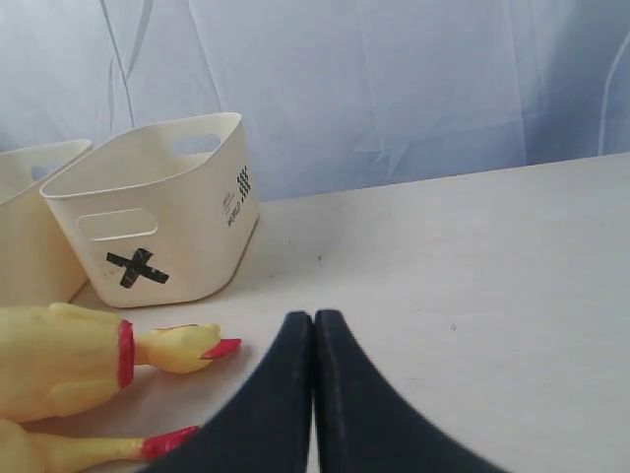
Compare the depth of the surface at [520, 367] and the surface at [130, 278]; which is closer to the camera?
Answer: surface at [520, 367]
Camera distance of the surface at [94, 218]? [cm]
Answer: 47.2
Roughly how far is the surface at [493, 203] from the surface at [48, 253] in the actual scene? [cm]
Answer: 51.0
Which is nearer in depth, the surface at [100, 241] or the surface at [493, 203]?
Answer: surface at [100, 241]
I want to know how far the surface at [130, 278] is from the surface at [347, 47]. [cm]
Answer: 46.0
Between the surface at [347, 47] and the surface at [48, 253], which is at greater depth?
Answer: surface at [347, 47]
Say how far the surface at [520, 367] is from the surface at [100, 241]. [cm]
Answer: 39.4
